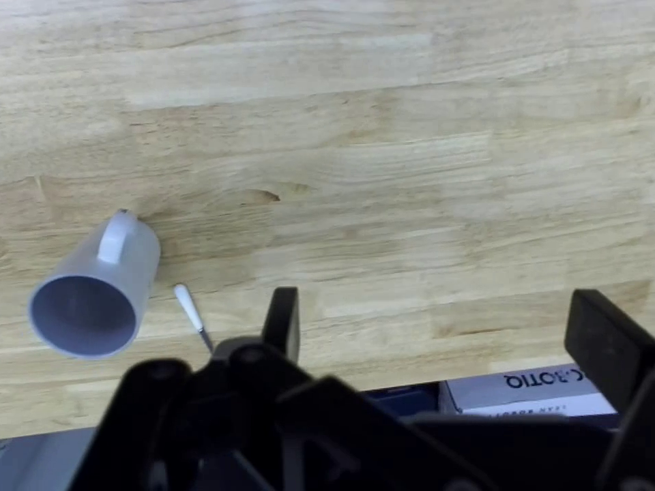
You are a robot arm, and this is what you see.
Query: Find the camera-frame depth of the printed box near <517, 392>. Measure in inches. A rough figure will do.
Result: About 35 in.
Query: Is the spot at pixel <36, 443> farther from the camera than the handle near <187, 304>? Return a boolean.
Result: True
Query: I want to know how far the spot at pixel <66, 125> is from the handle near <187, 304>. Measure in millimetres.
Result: About 212 mm.
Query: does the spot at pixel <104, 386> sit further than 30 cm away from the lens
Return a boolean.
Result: True
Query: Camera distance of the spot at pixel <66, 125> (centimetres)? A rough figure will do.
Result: About 46 cm.
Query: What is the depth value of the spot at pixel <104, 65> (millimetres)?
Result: About 442 mm.
